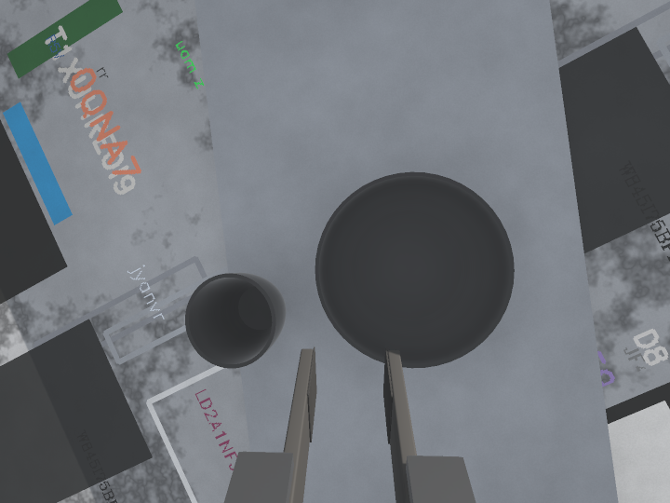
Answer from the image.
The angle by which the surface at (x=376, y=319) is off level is 37°.
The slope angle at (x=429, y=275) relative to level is 0°.
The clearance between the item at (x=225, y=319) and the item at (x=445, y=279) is 0.8 inches.
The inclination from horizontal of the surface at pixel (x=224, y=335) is 79°.
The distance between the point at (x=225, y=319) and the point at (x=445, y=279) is 5.2 inches.
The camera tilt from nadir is 8°.
